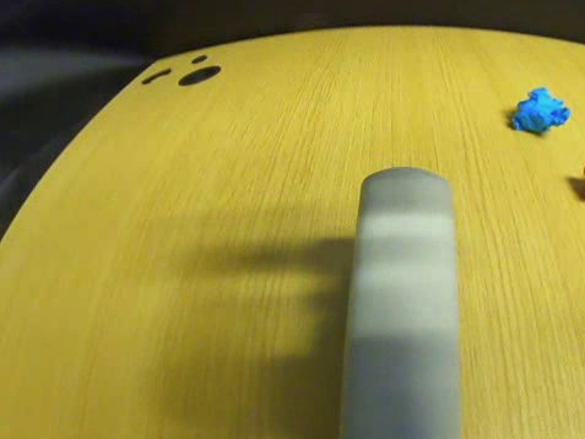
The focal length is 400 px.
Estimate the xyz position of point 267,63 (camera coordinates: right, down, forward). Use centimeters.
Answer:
(-4.1, -22.0, 45.3)

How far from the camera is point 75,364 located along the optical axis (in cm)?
21.4

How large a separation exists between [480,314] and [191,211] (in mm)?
205

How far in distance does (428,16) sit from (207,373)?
55.1 centimetres

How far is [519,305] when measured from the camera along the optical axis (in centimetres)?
17.1

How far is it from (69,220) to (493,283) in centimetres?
34.9

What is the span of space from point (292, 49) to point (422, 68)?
7.15 inches

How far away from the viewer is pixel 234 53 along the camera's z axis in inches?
20.22

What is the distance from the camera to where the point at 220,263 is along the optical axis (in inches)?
9.33

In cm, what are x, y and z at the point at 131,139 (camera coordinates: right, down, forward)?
(-17.6, -10.5, 39.7)

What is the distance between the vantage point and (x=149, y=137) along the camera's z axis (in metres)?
0.385

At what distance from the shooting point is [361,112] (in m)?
0.323

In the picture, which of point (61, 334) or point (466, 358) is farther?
point (61, 334)

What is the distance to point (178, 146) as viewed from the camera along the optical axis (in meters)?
0.352

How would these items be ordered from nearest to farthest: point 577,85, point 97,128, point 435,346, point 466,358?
1. point 435,346
2. point 466,358
3. point 577,85
4. point 97,128

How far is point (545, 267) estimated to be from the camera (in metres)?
0.182

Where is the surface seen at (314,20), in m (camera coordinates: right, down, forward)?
(0.010, -0.333, 0.507)

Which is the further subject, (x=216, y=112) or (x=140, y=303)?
(x=216, y=112)

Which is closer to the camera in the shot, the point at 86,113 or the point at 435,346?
the point at 435,346

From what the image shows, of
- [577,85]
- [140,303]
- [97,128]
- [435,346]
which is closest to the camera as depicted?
[435,346]

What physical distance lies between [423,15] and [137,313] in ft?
1.744

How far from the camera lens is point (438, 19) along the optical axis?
1.534ft

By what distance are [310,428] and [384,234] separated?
4.15 inches
